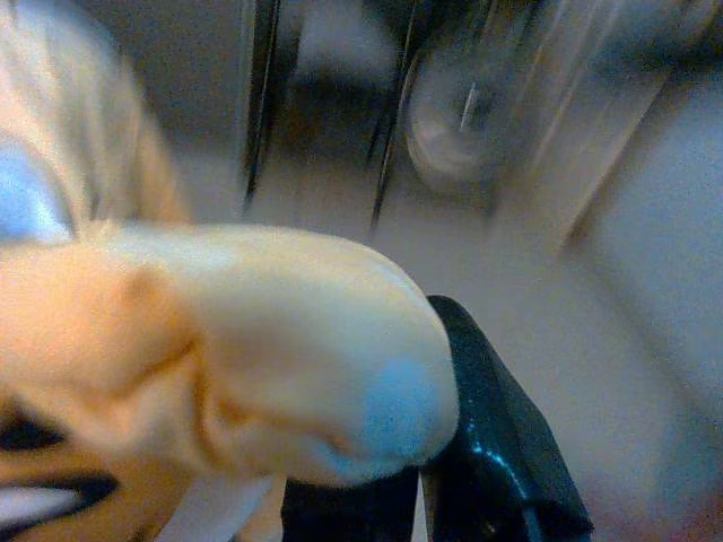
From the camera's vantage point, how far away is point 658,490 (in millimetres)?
875

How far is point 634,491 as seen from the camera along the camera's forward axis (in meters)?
0.863

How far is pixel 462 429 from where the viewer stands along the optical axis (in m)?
0.062
